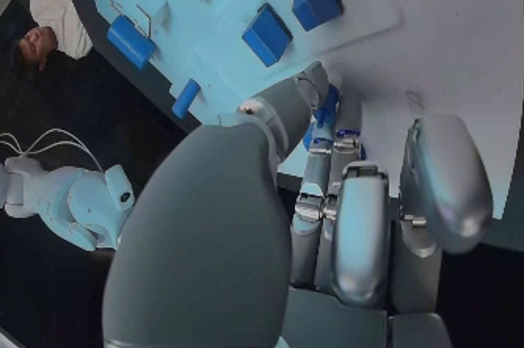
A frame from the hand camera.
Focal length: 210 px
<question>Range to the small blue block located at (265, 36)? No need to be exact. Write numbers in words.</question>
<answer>one hundred four millimetres</answer>
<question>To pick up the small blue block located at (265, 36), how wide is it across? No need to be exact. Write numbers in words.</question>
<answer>twenty-two millimetres</answer>
